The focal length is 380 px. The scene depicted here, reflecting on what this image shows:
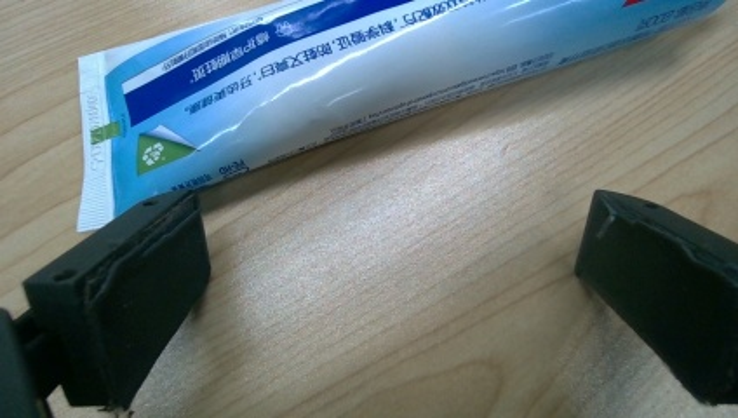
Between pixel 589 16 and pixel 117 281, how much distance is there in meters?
0.124

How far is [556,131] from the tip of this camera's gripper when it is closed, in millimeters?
54

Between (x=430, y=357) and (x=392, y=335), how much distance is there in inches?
0.41

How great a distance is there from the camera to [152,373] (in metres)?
0.087

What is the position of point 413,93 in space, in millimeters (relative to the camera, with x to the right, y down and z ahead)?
(12, -31, 99)

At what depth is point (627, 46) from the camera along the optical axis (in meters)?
0.128

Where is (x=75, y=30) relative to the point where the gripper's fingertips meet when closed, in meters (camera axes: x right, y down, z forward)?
(-0.109, -0.062, 0.015)

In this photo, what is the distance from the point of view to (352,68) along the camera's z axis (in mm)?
93

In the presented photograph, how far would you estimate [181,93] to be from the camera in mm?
99

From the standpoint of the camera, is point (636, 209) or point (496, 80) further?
point (496, 80)

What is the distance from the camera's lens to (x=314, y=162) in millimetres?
109

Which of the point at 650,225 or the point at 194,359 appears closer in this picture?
the point at 650,225

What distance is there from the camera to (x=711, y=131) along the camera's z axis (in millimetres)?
115

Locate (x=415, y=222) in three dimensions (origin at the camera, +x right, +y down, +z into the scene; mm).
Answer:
(12, 3, 102)

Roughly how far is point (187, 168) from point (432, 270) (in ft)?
0.218

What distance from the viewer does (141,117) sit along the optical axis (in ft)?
0.330

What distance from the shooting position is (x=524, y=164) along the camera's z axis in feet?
0.360

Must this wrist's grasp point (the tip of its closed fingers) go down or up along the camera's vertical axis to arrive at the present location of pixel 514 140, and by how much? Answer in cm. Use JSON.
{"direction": "up", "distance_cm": 2.3}

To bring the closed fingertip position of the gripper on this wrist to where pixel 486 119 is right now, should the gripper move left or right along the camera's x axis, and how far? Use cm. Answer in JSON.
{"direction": "right", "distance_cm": 2.6}

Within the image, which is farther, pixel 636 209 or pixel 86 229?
pixel 86 229

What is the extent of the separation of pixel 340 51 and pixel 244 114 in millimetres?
28

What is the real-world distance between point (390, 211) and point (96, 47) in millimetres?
112

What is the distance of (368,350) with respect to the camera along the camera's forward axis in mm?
90

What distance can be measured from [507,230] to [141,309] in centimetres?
8.6

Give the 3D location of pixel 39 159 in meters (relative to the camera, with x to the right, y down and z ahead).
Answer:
(-0.095, -0.014, 0.107)
